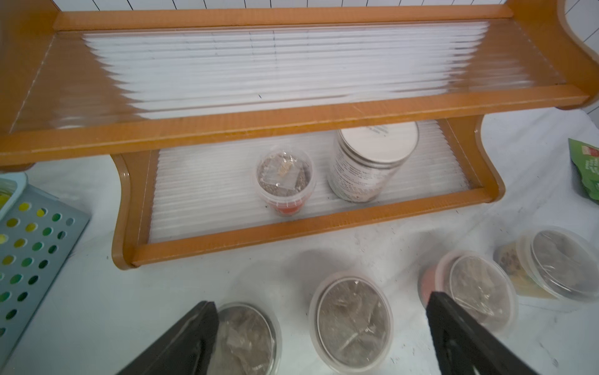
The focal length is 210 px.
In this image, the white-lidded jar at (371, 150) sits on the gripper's right.
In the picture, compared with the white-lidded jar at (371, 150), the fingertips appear lower.
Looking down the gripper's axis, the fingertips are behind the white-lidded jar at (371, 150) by 5.2 inches.
